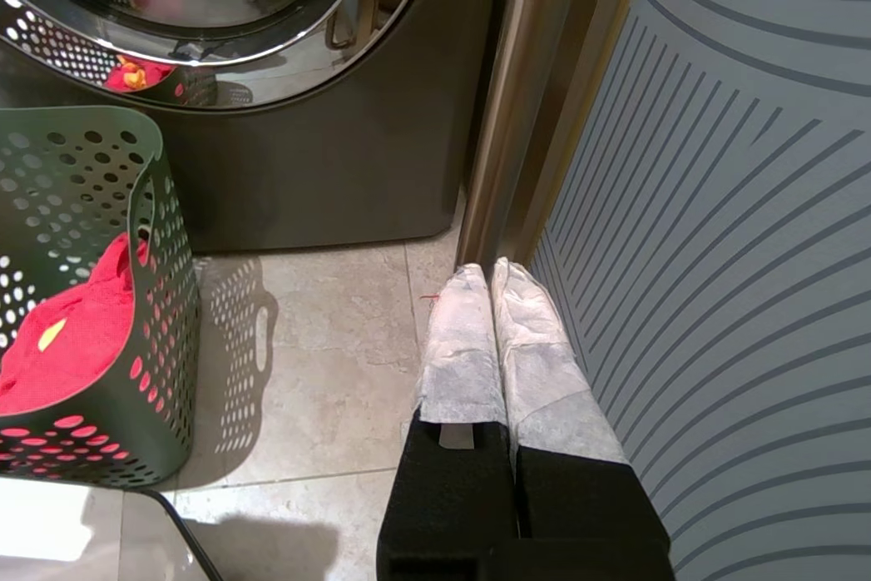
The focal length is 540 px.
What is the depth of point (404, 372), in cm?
83.9
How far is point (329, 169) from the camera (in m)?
0.81
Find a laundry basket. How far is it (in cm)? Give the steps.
Pixel: (37, 180)
Opposite edges: (55, 108), (55, 478)
Apparent size = 478 - 108 = 370 px
Real size ≈ 43.5 cm
Distance from the camera = focal length × real size / apparent size = 540 × 43.5 / 370 = 63.5 cm
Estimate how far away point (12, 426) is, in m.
0.45
